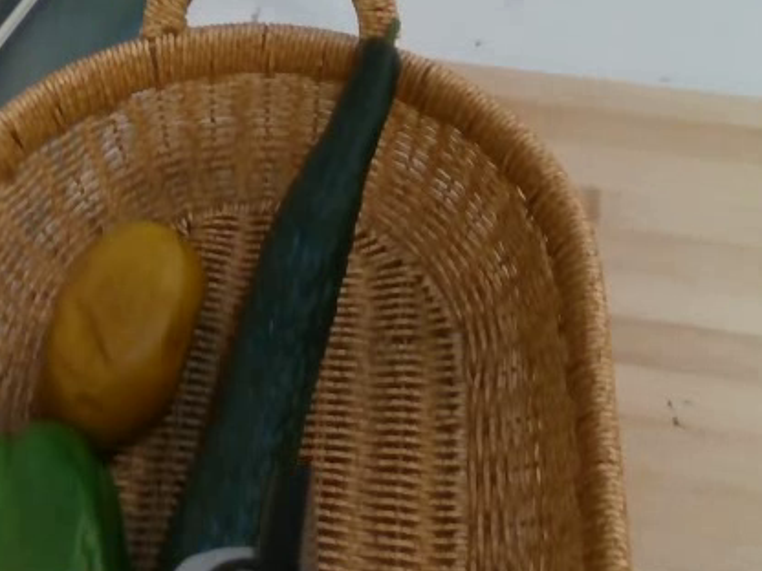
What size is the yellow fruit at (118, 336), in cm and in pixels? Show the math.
True size ≈ 8.7 cm
Edge pixels: (92, 438), (149, 222)
Apparent size = sqrt((149 - 92)^2 + (438 - 222)^2) = 223 px
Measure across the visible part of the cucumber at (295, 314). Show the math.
True size ≈ 3.3 cm
Edge pixels: (246, 299), (330, 326)
Apparent size = sqrt((330 - 246)^2 + (326 - 299)^2) = 88 px
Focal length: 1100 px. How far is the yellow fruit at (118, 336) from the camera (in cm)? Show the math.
Distance from the camera = focal length * true size / apparent size = 1100 * 8.7 / 223 = 42.9 cm
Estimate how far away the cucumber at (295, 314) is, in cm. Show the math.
Distance from the camera = focal length * true size / apparent size = 1100 * 3.3 / 88 = 41.2 cm
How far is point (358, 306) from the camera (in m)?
0.478
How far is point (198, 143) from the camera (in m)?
0.503
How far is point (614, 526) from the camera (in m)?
0.356
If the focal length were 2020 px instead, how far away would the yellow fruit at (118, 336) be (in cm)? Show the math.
Distance from the camera = focal length * true size / apparent size = 2020 * 8.7 / 223 = 78.8 cm
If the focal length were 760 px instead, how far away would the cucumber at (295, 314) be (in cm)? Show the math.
Distance from the camera = focal length * true size / apparent size = 760 * 3.3 / 88 = 28.5 cm
